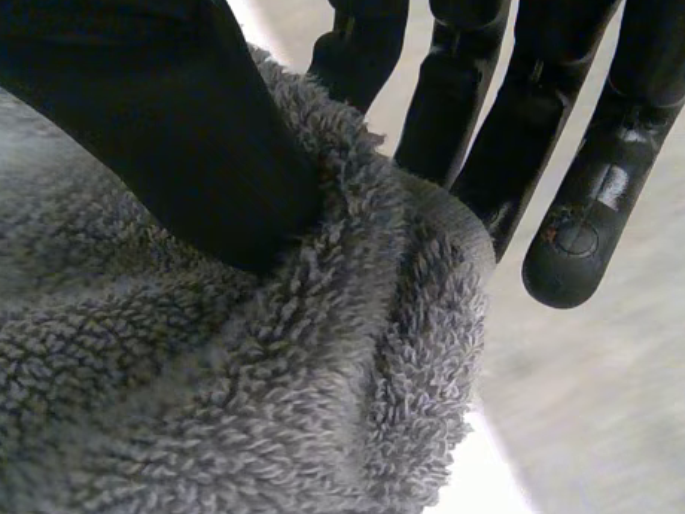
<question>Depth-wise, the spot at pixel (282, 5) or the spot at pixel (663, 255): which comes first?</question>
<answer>The spot at pixel (663, 255).</answer>
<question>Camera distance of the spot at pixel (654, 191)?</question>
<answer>Around 528 millimeters.</answer>
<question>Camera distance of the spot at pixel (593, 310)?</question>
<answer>Around 553 millimeters.</answer>
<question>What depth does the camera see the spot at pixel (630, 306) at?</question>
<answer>Around 535 millimeters.</answer>
